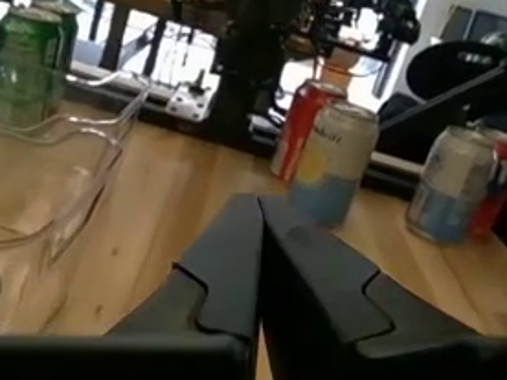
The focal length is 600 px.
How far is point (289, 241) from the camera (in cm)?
8.4
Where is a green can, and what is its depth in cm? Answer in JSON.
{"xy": [22, 96], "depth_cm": 60.8}
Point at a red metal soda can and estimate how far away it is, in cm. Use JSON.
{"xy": [504, 144], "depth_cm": 62.6}
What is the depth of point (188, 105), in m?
0.681
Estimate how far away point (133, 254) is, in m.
0.406
